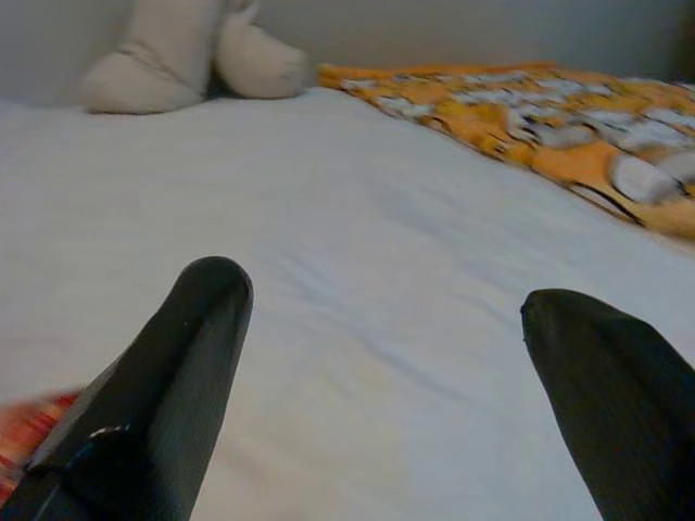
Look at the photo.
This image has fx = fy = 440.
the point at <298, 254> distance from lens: 15.5 inches
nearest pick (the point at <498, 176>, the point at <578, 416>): the point at <578, 416>
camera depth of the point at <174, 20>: 34.2 inches
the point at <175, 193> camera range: 20.4 inches
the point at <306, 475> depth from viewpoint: 8.3 inches
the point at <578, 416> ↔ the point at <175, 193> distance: 20.2 inches
